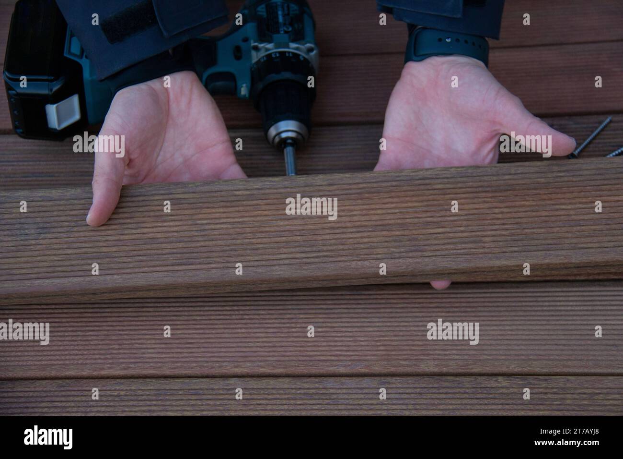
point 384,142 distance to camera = 0.57 metres
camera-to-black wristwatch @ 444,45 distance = 0.58 metres
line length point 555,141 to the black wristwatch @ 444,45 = 0.12 metres
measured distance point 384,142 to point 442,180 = 0.08 metres
